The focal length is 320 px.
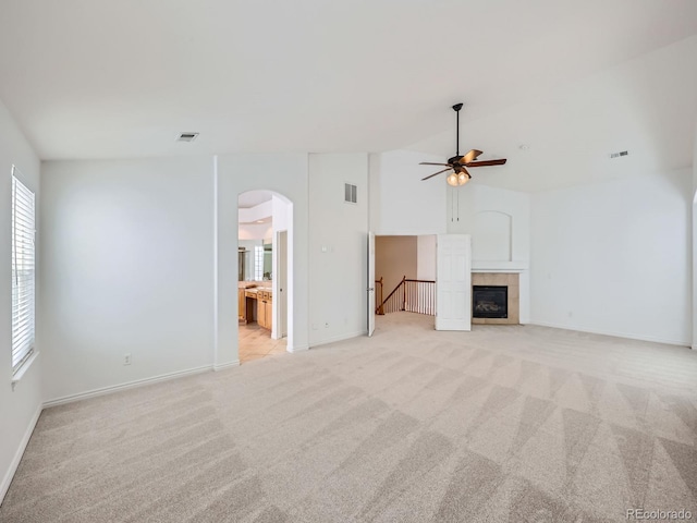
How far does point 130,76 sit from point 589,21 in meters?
3.42

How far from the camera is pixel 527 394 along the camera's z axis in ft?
12.0

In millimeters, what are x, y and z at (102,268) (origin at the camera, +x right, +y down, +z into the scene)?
(-2845, 82, 3727)

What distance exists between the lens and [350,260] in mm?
6309

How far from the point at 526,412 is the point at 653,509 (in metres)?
1.24

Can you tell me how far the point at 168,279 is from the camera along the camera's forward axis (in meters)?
4.14

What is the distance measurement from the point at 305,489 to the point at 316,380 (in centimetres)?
195

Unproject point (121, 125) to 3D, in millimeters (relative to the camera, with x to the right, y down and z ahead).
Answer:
(-2030, -1212, 2877)

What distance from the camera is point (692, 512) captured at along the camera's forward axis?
6.47 ft

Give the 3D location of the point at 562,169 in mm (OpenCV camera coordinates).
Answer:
(4178, -1797, 6281)

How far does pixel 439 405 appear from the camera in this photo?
3391 mm

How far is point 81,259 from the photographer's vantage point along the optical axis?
3607mm

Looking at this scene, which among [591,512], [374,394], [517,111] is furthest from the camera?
[517,111]

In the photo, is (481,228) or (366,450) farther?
(481,228)

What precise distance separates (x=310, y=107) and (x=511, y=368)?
428cm

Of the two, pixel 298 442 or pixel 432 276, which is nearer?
pixel 298 442

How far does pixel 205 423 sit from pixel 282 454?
0.99m

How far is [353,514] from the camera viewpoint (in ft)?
6.42

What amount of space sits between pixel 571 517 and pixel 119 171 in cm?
517

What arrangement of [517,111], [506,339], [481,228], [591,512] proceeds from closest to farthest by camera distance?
[591,512] → [517,111] → [506,339] → [481,228]

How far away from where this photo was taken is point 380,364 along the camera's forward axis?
475cm

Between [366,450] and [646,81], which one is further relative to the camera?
[646,81]

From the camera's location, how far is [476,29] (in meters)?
2.40
